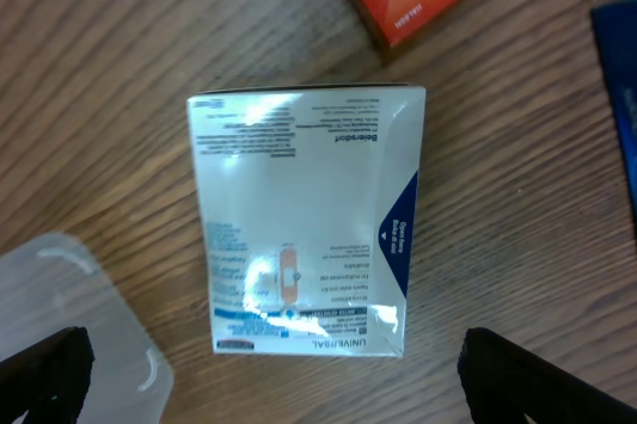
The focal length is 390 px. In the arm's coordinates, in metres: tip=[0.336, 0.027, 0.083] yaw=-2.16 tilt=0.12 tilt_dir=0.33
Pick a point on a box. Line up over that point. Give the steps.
Box: at (306, 149)
Going straight down, the gripper lands at: (284, 248)
Gap right in the image ≈ 0.007 m
Gap up in the image ≈ 0.037 m
Image right, in the arm's axes = (cos(yaw), sin(yaw)) = (cos(-2.16), sin(-2.16)) = (-0.556, -0.831)
Image up, in the arm's axes = (-sin(yaw), cos(yaw)) = (0.831, -0.556)
Move = gap right × image right + gap up × image up = 0.007 × (-0.556, -0.831) + 0.037 × (0.831, -0.556) = (0.027, -0.026) m
New position = tip + move = (0.336, 0.027) + (0.027, -0.026) = (0.363, 0.001) m
Distance to move = √(0.027² + (-0.026)²) = 0.037 m
Lined up before the move (within 0.02 m)? 0.037 ≥ 0.02, so no
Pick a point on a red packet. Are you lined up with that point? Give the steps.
Red packet: at (399, 12)
Going straight down, the gripper lands at: (284, 248)
Gap right in the image ≈ 0.035 m
Gap up in the image ≈ 0.081 m
Image right, in the arm's axes = (cos(yaw), sin(yaw)) = (cos(-2.16), sin(-2.16)) = (-0.556, -0.831)
Image up, in the arm's axes = (-sin(yaw), cos(yaw)) = (0.831, -0.556)
Move = gap right × image right + gap up × image up = 0.035 × (-0.556, -0.831) + 0.081 × (0.831, -0.556) = (0.048, -0.074) m
New position = tip + move = (0.336, 0.027) + (0.048, -0.074) = (0.384, -0.047) m
Distance to move = √(0.048² + (-0.074)²) = 0.088 m
Lined up (within 0.02 m)? 0.088 ≥ 0.02, so no
